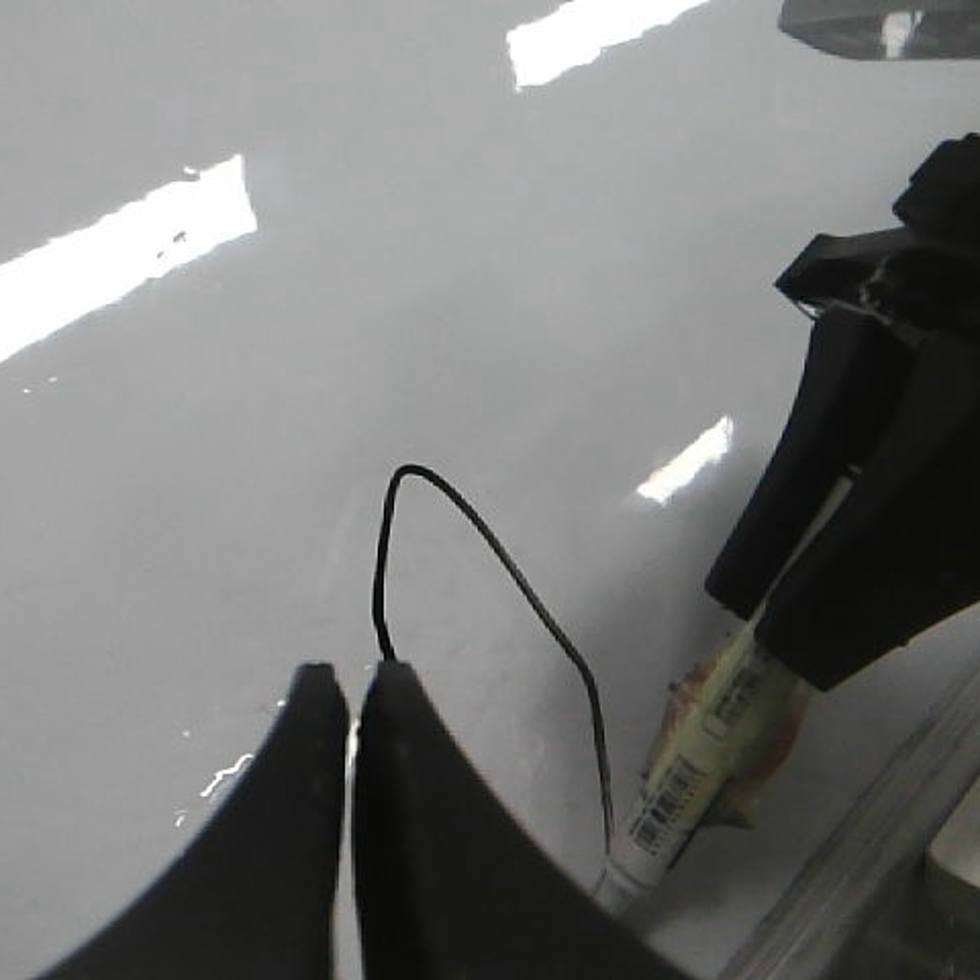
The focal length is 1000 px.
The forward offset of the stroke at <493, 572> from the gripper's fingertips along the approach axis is 146mm.
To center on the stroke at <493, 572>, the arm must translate right.
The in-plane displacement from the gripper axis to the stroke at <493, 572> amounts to 41mm right and 55mm down.
